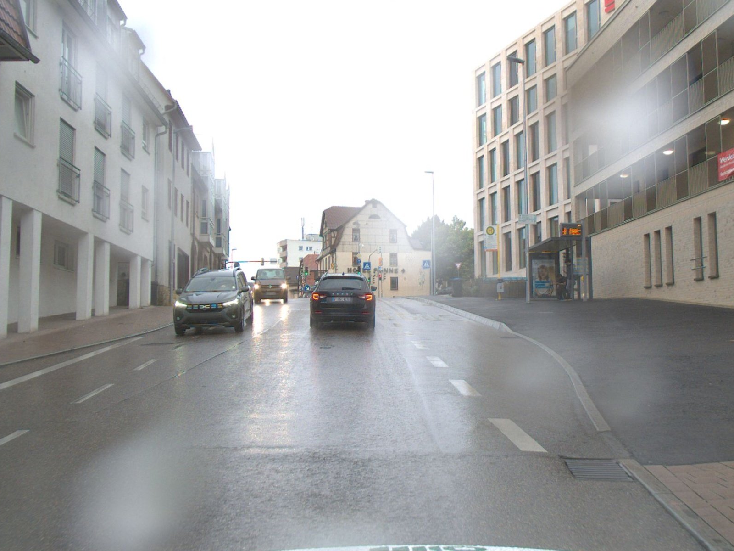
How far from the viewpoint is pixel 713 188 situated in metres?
25.5

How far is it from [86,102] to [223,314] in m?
8.96

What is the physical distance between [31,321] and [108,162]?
27.2 feet

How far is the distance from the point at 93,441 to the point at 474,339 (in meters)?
11.7

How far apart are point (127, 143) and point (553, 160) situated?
3524 centimetres

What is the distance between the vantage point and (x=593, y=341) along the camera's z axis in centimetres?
1620

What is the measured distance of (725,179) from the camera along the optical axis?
81.0 feet

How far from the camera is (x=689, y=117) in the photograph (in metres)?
27.1

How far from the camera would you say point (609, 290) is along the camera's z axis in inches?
1386

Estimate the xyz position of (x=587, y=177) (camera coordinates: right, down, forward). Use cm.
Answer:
(1134, -481, 3762)

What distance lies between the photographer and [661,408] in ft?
27.2

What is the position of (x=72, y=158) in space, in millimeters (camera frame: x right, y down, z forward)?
(-8827, -3356, 22506)

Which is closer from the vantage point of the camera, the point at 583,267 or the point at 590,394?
the point at 590,394

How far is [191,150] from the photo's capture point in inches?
1693

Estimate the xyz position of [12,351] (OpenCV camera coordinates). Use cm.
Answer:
(-729, 149, 1549)

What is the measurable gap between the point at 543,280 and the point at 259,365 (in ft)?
87.5

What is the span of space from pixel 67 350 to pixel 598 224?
90.5 feet

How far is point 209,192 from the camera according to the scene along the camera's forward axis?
4725cm

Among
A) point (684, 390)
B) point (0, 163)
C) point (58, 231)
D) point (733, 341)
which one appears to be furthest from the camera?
point (58, 231)

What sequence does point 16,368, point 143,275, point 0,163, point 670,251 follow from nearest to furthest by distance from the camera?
point 16,368
point 0,163
point 670,251
point 143,275

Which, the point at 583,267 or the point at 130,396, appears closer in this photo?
the point at 130,396

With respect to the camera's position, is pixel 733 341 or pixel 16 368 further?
pixel 733 341

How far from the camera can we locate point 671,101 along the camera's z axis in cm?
2862
